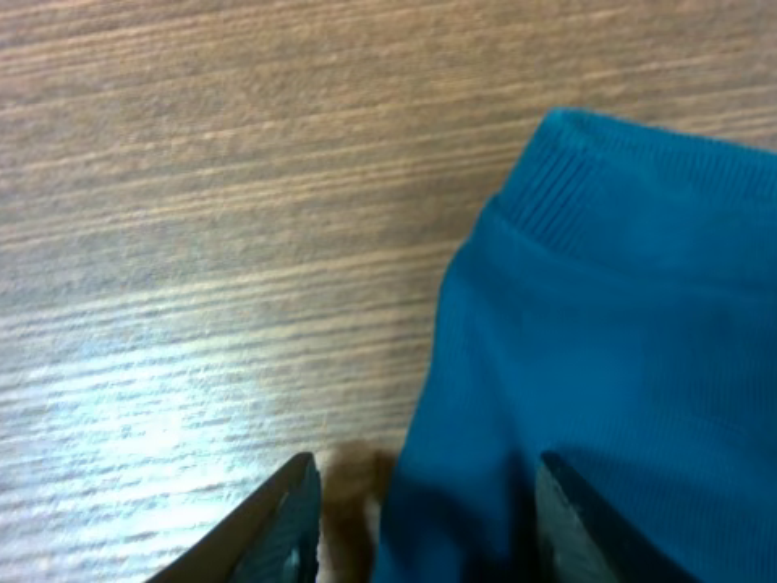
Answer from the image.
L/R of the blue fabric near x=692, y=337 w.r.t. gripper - right
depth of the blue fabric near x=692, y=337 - 0.102 meters
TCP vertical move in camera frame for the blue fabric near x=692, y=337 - up
